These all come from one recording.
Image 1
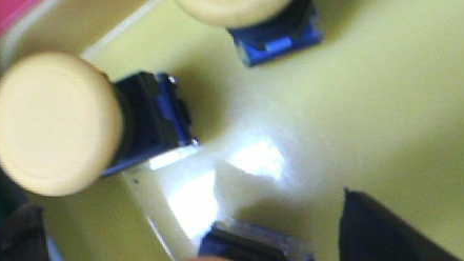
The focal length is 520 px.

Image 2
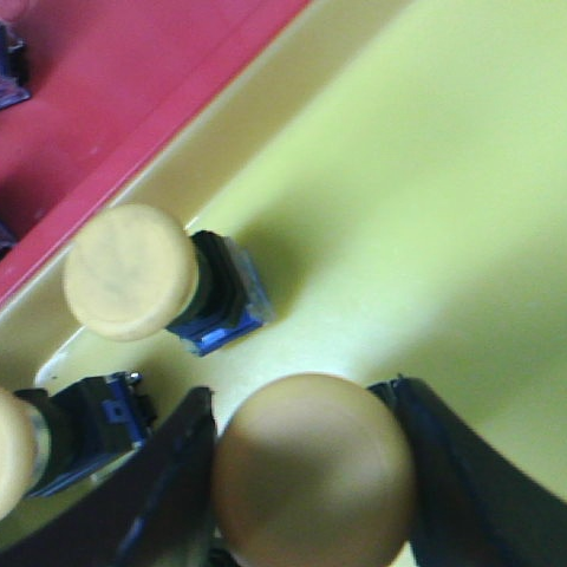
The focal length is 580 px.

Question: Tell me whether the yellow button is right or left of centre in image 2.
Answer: Left

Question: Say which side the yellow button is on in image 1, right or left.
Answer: Left

